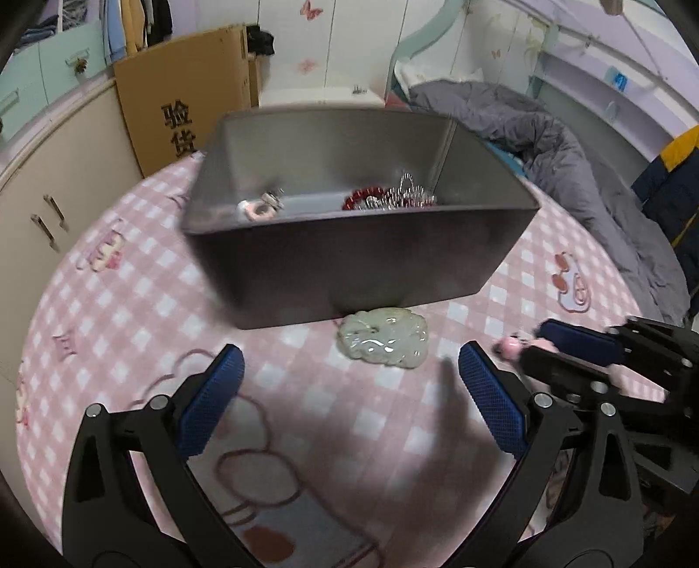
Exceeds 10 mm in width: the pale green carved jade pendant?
yes
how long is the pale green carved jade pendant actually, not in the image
44 mm
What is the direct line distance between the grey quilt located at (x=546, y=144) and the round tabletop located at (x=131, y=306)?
1187 mm
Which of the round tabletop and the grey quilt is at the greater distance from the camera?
the grey quilt
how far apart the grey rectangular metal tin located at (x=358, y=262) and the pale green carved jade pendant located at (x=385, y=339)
44 mm
